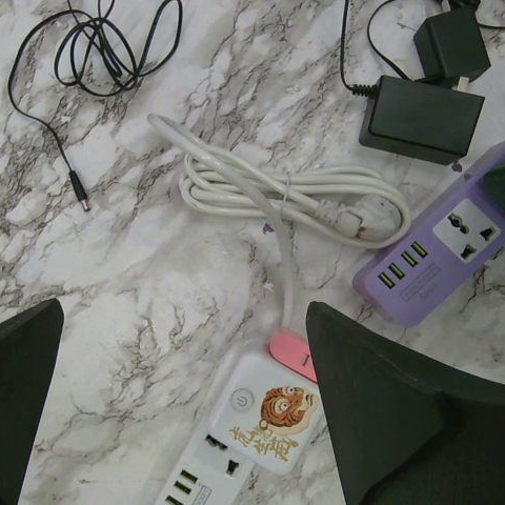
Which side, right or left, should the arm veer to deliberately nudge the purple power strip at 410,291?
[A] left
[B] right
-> [B] right
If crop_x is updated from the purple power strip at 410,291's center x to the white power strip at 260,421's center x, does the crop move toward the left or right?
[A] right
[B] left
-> [B] left
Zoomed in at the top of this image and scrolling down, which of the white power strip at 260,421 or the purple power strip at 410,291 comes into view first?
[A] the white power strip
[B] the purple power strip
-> [B] the purple power strip
